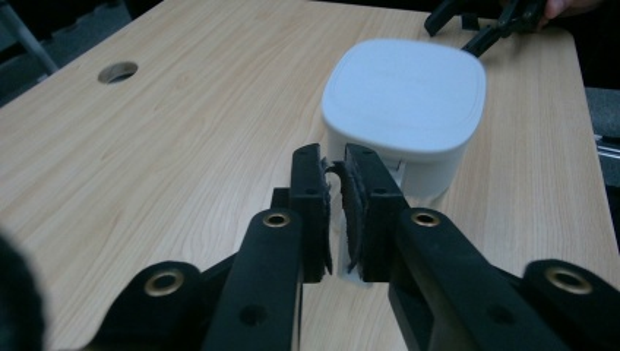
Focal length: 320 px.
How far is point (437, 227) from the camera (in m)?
0.07
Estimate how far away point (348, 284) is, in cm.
21.1
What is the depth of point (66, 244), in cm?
24.5
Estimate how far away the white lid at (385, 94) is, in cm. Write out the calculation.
Real size ~ 7.3 cm
Opposite edges: (328, 83), (480, 114)
Size in pixels = sqrt((480 - 328)**2 + (114 - 83)**2) = 155 px
Distance from the camera = focal length * real size / size in pixels = 320 * 7.3 / 155 = 15.1 cm
